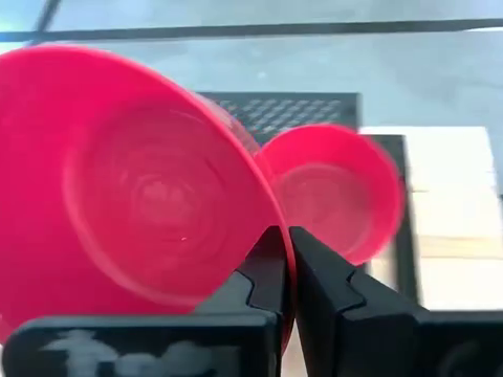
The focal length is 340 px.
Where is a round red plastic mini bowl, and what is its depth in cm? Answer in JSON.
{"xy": [335, 176], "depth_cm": 29.7}
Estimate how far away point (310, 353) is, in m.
0.08
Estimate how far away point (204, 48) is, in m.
1.68
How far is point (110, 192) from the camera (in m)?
0.15
